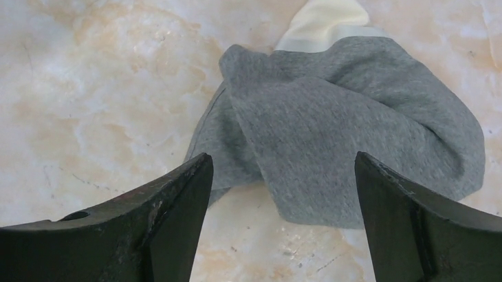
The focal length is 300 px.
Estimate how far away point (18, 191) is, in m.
0.200
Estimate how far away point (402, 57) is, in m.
0.217
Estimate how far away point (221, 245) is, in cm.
21.3
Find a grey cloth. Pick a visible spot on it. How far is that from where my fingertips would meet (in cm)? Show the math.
Where the fingertips would meet: pixel (283, 160), depth ≈ 14.9 cm
Grey cloth: pixel (307, 108), depth ≈ 18.2 cm
Ahead = object depth − fingertip depth = 18.2 − 14.9 = 3.3 cm
Right of the fingertips ≈ 1.3 cm
Down from the fingertips ≈ -2.7 cm
Straight-line distance = √(ahead² + right² + down²) = √(3.3² + 1.3² + (-2.7)²) = 4.5 cm
